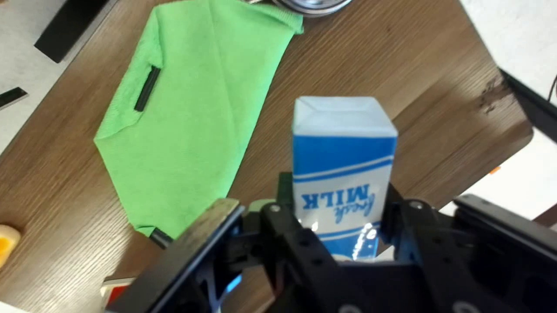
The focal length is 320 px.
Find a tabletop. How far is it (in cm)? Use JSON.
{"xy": [361, 57], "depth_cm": 33.2}
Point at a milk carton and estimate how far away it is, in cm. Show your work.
Pixel: (342, 174)
Edge pixels: (293, 177), (390, 178)
Apparent span = √((390 - 293)² + (178 - 177)²) = 97 px
Physical span ≈ 3.9 cm
Depth = focal length × physical span / apparent span = 320 × 3.9 / 97 = 12.9 cm
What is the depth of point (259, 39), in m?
0.30
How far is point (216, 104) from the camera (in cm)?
32.7
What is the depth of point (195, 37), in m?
0.30
